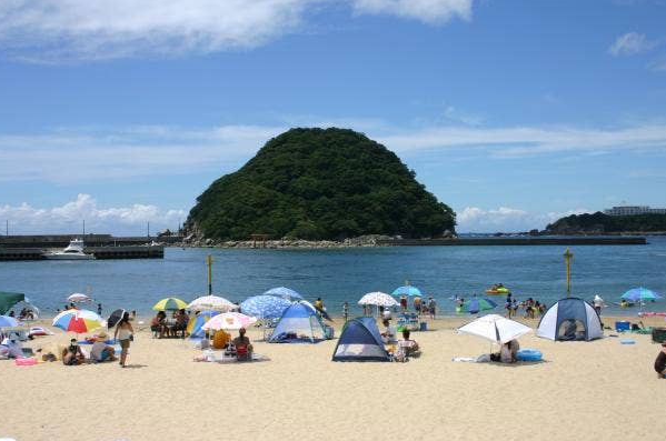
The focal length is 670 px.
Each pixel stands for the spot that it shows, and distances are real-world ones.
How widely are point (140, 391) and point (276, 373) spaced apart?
129 inches

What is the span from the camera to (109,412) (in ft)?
40.3

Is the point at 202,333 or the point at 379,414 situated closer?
the point at 379,414

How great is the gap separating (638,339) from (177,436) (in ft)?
51.5

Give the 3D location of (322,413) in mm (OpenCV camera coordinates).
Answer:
(-181, 3486, 12069)

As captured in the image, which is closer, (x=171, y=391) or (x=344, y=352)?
(x=171, y=391)

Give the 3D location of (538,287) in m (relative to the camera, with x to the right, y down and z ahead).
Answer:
(15.67, 5.09, 51.15)

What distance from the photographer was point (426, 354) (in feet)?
60.8

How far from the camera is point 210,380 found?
50.1 ft

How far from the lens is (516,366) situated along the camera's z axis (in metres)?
16.5

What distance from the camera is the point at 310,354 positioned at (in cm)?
1854

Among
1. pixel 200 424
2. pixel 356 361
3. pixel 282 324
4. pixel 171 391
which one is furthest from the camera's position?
pixel 282 324

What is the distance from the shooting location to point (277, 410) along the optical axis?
1237 cm

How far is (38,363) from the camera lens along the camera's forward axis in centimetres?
1763

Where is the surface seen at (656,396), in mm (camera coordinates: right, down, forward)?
(6276, 3410, 13057)

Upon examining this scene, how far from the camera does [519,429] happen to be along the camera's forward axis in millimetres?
10902

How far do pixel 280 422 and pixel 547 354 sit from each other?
30.3 feet

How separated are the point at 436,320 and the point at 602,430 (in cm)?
1909

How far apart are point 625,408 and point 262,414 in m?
6.54

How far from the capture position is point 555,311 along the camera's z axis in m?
20.8

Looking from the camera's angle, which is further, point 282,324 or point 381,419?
point 282,324

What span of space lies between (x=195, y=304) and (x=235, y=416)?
12.0 metres

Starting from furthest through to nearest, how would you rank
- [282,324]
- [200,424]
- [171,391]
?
1. [282,324]
2. [171,391]
3. [200,424]
